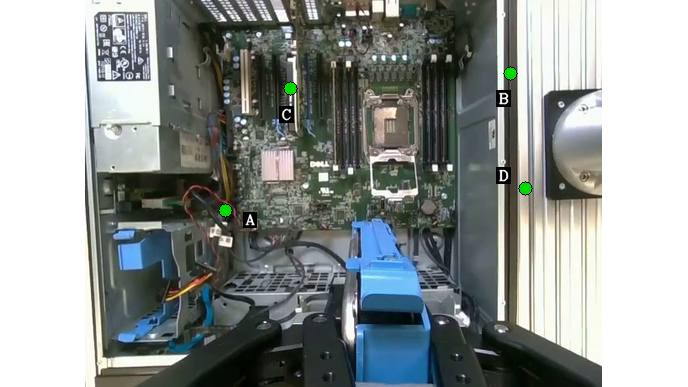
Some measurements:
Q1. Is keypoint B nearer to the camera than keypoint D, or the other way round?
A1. Keypoint B

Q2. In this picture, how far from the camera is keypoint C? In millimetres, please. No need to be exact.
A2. 395mm

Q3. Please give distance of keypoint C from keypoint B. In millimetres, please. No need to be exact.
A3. 237mm

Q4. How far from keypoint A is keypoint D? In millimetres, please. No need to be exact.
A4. 436mm

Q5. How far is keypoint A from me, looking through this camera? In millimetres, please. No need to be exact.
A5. 430mm

